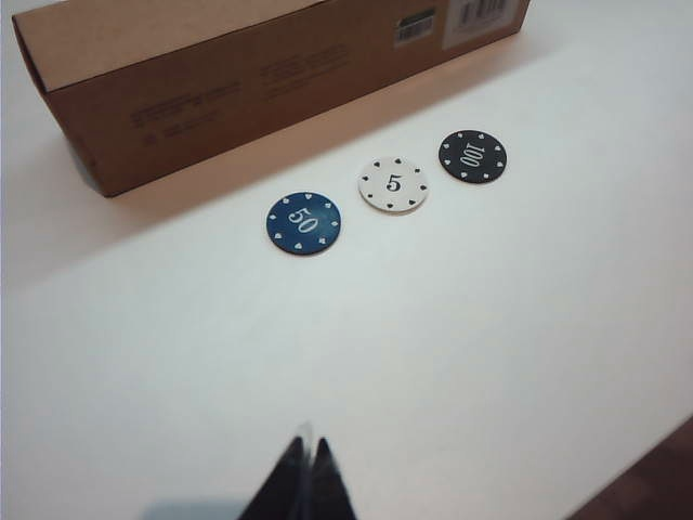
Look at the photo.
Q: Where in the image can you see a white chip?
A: (392, 184)
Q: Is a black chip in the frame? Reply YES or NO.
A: YES
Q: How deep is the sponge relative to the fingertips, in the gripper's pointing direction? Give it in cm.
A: Not in frame
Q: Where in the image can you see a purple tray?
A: Not in view
